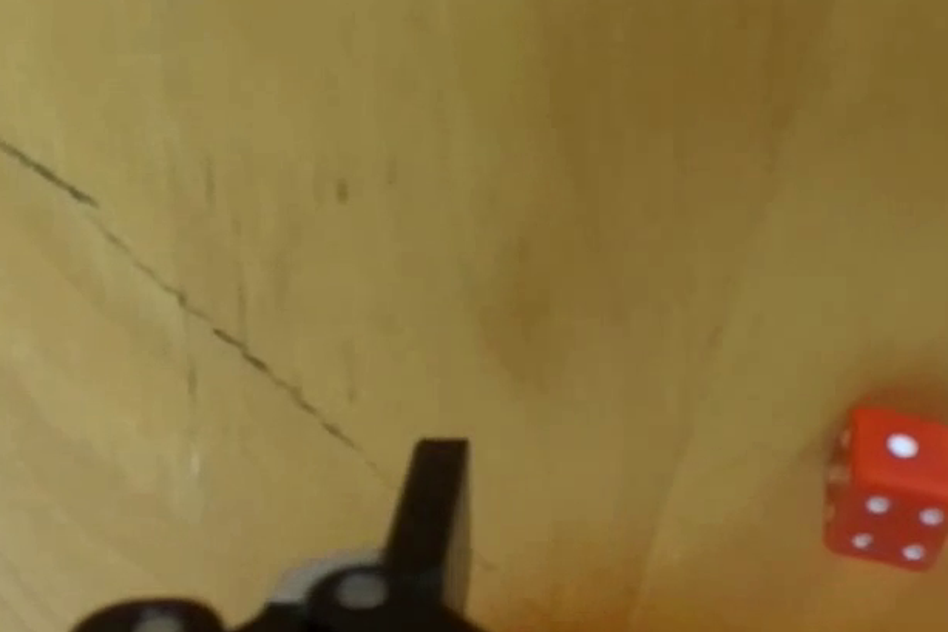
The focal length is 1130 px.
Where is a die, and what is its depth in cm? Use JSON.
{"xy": [896, 489], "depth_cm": 15.2}
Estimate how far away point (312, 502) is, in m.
0.197
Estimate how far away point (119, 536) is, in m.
0.213
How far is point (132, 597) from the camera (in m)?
0.225
